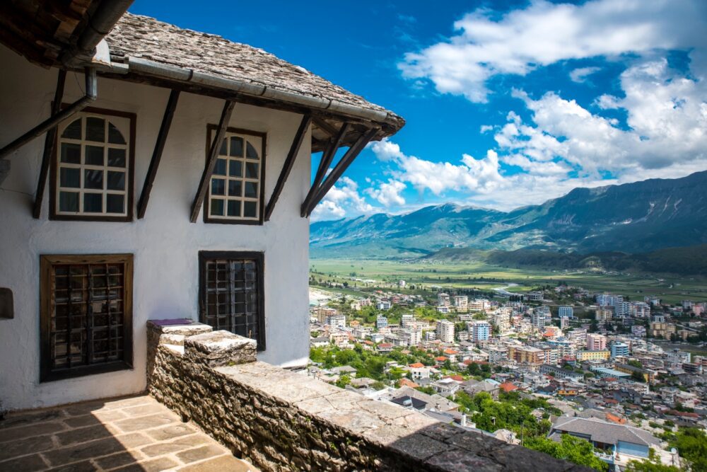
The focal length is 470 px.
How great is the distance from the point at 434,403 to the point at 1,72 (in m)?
31.7

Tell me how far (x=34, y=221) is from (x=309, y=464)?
4.78 m

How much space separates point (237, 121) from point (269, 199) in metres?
1.35

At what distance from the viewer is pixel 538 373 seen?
5400 cm

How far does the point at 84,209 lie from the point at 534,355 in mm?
61775

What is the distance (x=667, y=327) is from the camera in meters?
73.2

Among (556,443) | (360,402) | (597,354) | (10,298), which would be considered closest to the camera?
(360,402)

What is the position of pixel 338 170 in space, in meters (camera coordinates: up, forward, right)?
(1.12, 8.14, -0.26)

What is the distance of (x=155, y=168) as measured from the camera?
6453 millimetres

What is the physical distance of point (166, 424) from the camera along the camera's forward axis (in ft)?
16.7

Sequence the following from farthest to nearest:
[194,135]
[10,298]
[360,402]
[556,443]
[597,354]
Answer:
[597,354]
[556,443]
[194,135]
[10,298]
[360,402]

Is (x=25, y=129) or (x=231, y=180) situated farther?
(x=231, y=180)

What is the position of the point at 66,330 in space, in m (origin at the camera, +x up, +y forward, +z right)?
(-1.21, 6.09, -3.68)

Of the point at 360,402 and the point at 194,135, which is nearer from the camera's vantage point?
the point at 360,402

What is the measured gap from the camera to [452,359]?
57.1 m

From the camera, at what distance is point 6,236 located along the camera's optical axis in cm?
571

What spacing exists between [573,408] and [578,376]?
17444mm

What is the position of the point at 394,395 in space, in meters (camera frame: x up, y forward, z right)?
(-10.84, 32.34, 2.82)

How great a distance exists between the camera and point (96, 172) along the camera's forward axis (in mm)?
6453

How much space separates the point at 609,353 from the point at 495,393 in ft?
98.3

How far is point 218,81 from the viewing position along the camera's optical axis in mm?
5695

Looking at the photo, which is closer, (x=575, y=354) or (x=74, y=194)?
(x=74, y=194)

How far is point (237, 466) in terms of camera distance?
4.05m
